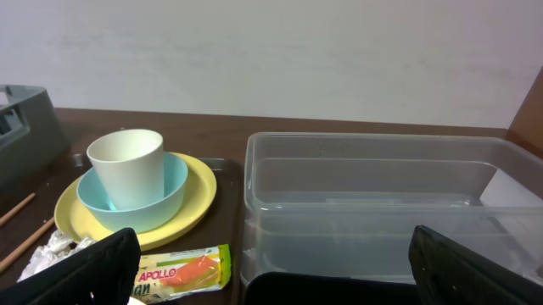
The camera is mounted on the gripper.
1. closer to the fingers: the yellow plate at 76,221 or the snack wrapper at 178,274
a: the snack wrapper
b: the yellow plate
a
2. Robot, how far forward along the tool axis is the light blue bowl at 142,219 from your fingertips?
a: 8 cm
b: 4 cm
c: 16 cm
c
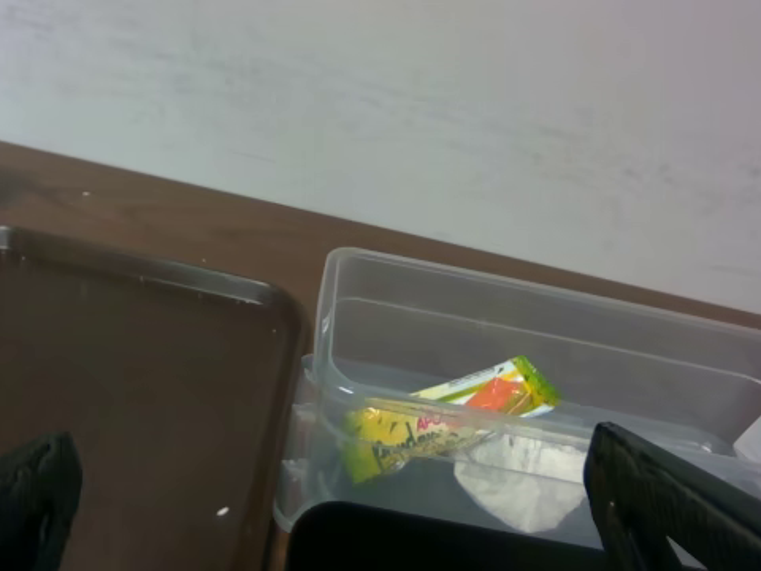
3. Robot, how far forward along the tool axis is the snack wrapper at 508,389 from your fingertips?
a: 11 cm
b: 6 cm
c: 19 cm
c
